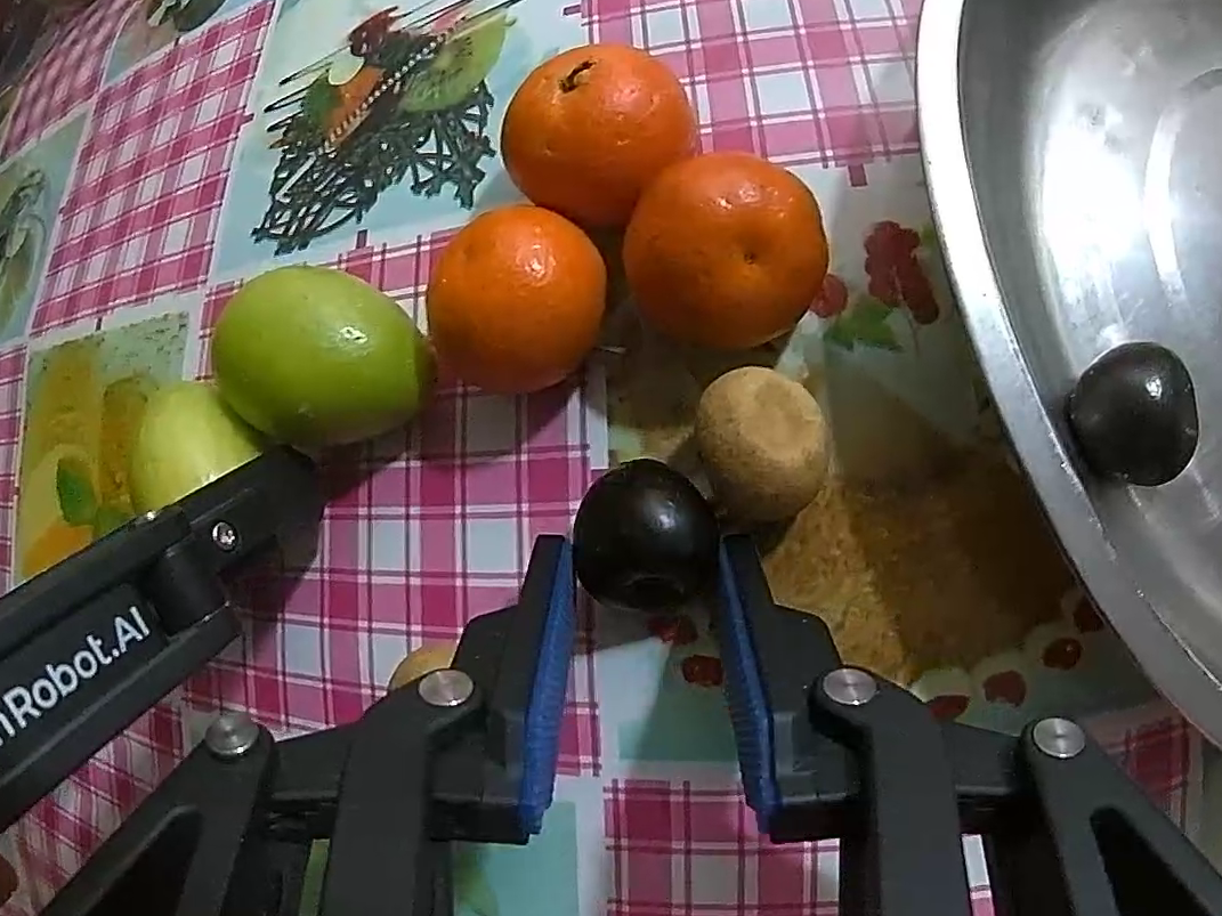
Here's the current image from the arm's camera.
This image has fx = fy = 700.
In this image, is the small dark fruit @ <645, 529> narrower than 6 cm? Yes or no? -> yes
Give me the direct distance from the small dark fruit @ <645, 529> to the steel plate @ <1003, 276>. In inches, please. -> Roughly 2.9 in.
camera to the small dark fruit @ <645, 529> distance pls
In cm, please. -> Somewhere near 11.5 cm.
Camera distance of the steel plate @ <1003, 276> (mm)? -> Depth: 105 mm.
